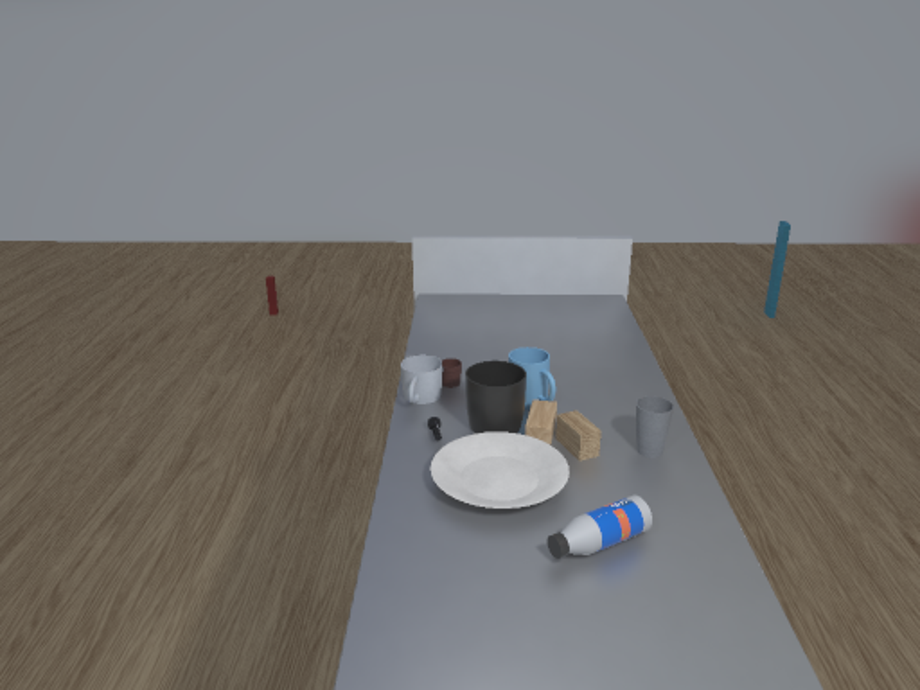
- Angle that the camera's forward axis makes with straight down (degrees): 66
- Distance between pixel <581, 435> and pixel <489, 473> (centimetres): 15.3
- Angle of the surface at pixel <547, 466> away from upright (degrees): 66
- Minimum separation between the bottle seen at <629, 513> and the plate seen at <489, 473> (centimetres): 6.5
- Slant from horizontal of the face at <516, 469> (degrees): 1
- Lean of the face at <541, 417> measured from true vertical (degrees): 89
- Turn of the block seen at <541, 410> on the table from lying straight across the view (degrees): 78
